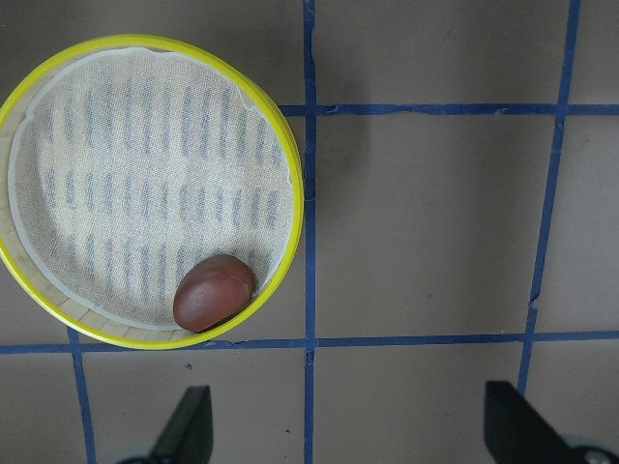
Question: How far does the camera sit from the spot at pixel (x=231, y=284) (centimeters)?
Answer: About 33.8 centimeters from the camera.

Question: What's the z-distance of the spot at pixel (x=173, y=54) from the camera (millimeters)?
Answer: Close to 305 millimeters.

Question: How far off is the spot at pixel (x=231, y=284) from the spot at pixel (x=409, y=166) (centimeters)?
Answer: approx 20.5 centimeters

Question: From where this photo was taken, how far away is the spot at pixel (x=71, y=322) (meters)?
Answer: Its depth is about 0.330 meters.

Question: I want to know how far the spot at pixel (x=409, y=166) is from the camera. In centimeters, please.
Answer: It's 42.9 centimeters away.

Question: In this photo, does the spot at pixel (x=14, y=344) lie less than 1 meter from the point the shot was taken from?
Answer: Yes.

